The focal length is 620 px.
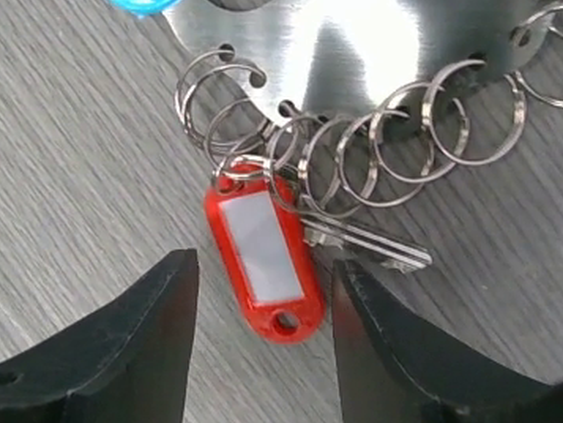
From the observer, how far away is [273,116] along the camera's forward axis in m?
0.148

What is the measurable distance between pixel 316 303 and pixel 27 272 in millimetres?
87

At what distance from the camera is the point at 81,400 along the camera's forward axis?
0.064 meters

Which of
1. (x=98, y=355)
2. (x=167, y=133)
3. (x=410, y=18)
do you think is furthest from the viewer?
(x=167, y=133)

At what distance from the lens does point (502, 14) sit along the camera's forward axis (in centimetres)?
13.0

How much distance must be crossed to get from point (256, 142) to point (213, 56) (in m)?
0.023

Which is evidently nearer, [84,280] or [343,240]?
[343,240]

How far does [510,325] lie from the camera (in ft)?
0.486

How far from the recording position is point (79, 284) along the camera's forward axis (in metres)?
0.176

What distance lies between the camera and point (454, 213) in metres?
0.144

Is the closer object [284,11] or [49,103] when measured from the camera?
[284,11]

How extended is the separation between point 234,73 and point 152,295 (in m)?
0.061

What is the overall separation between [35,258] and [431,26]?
0.124 m

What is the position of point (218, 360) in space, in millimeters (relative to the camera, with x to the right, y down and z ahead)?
(-17, 41, 171)

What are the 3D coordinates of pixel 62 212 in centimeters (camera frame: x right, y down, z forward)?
(-6.1, 0.0, 17.1)

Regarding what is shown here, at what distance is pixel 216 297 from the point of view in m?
0.166

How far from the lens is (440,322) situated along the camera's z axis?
0.499 feet

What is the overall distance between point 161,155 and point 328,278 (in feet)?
0.174

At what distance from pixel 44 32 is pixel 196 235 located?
0.216 ft

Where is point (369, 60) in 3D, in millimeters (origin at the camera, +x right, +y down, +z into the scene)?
(20, -34, 139)

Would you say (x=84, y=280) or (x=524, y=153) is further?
(x=84, y=280)

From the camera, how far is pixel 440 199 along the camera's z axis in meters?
0.144

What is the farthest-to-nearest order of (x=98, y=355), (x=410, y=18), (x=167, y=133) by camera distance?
1. (x=167, y=133)
2. (x=410, y=18)
3. (x=98, y=355)
